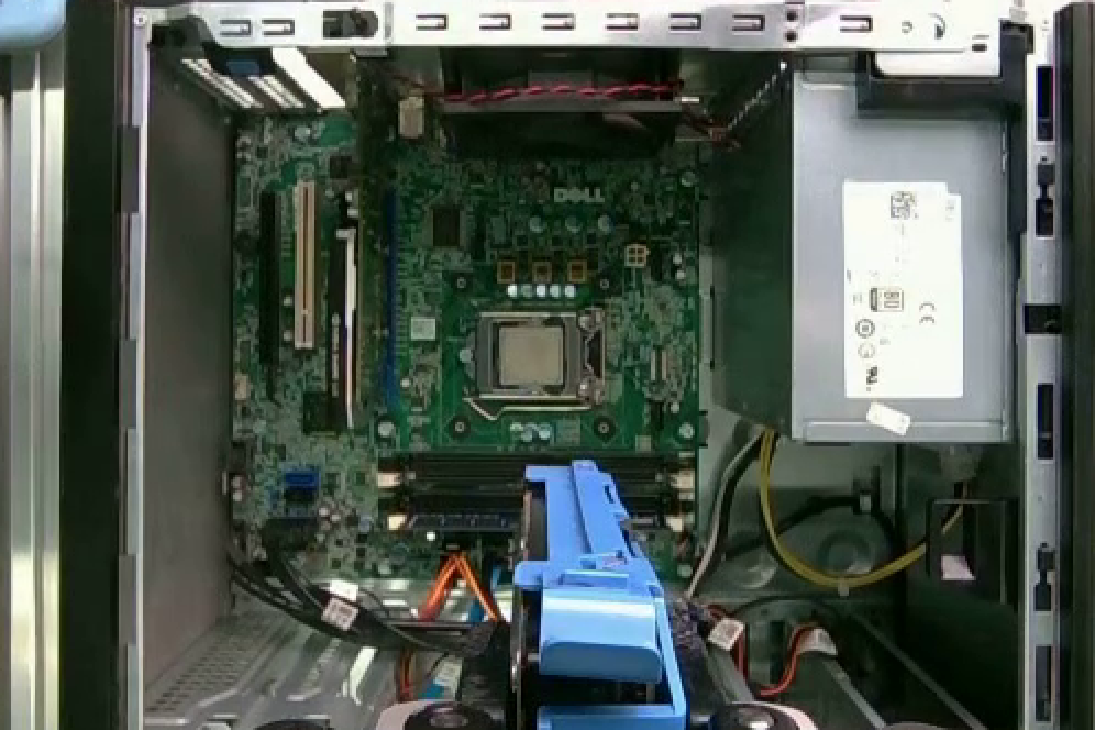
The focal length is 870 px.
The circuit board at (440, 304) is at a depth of 0.453 m.
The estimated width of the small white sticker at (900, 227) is 0.042 m.
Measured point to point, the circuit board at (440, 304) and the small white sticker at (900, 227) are 0.230 m apart.
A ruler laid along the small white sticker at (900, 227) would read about 0.078 m.
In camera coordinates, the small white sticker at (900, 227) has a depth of 0.312 m.
